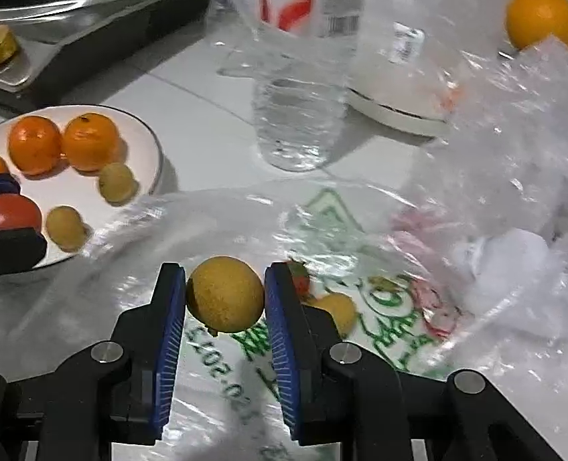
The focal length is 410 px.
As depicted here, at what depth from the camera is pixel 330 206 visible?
244 millimetres

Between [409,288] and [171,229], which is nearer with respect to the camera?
[171,229]

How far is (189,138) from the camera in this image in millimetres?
334

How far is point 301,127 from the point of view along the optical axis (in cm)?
28.8

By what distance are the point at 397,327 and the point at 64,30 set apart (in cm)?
35.9

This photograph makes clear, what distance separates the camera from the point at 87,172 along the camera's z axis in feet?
0.92

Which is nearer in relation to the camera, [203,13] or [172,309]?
[172,309]

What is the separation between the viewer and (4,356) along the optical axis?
0.18 metres

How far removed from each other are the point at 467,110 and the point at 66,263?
23.6 cm

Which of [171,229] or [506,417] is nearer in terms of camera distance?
[506,417]

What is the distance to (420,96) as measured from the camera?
0.32m

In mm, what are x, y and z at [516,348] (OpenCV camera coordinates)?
(126, 67, 191)

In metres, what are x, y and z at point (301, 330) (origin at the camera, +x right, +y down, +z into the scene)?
(0.004, 0.023, 0.095)

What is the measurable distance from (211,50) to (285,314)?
441 mm

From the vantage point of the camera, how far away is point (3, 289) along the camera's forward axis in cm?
20.8

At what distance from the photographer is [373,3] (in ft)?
1.02

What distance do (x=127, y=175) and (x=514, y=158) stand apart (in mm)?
235
